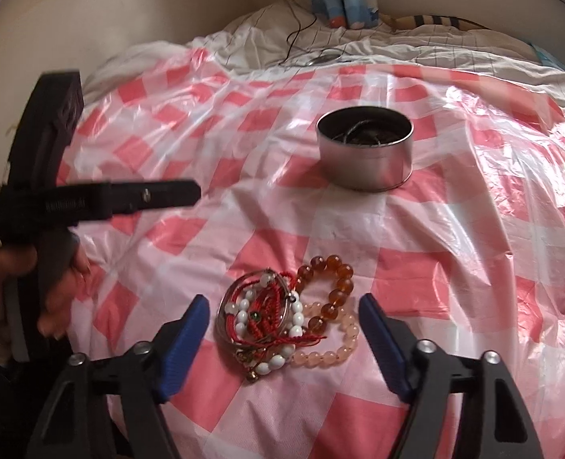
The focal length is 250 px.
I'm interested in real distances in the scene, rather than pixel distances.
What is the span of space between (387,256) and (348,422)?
0.12m

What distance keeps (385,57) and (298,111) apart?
0.40 m

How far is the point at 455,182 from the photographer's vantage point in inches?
7.01

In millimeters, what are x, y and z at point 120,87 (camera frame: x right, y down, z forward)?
(-309, -274, 337)

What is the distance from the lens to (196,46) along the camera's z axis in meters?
0.51

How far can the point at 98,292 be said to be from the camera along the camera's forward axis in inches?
8.05

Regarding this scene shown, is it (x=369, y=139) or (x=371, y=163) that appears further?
(x=369, y=139)

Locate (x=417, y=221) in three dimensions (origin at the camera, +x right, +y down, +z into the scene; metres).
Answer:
(0.105, -0.007, 0.172)

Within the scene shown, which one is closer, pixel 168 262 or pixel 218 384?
pixel 218 384

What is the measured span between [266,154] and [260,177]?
0.134 ft

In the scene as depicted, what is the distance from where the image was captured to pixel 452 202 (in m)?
0.17

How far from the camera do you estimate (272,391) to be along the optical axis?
0.12m

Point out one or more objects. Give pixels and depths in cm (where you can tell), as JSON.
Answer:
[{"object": "amber bead bracelet", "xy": [332, 284]}, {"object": "round metal tin", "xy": [366, 152], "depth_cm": 18.8}]

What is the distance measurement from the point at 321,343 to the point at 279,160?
7.99 inches

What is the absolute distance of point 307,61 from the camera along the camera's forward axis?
1.908 ft

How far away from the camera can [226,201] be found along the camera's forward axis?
264 mm

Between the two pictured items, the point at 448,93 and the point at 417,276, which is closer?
the point at 417,276

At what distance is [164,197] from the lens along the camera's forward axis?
0.13 m
